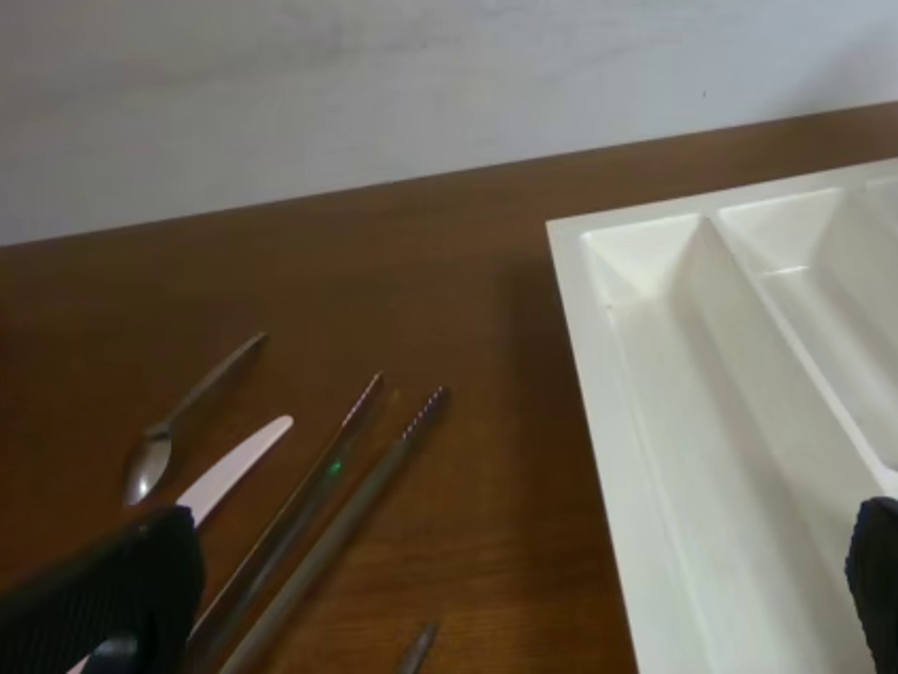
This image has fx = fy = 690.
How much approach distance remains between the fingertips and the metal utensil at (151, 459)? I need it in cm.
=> 21.2 cm.
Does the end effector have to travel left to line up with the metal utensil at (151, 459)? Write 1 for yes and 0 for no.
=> 1
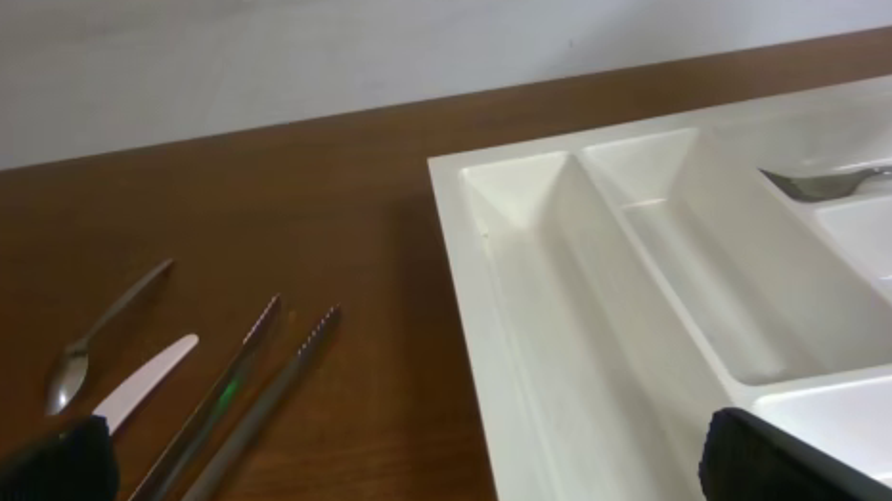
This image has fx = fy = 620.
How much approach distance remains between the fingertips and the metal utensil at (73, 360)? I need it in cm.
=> 22.0 cm.
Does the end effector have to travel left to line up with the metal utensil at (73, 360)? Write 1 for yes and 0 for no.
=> 1
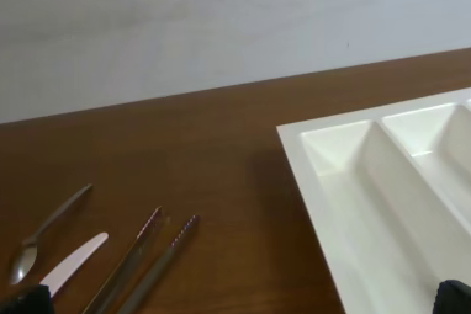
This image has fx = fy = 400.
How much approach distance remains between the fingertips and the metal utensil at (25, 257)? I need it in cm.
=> 21.2 cm.
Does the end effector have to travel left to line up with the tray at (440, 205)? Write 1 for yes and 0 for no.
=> 0
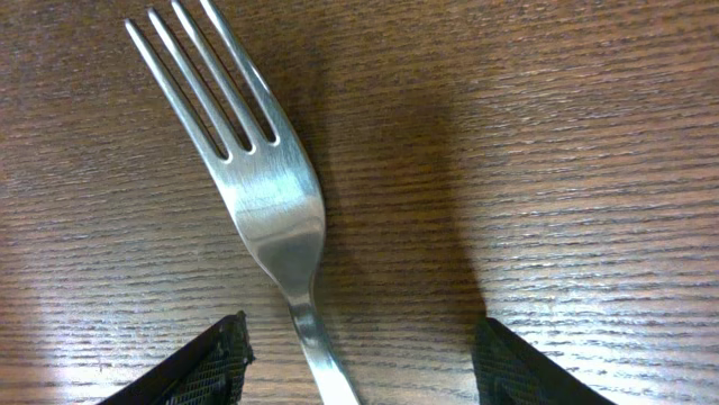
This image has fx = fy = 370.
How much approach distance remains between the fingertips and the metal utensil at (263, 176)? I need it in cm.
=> 1.7 cm.
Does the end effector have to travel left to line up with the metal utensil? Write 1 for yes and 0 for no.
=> 1
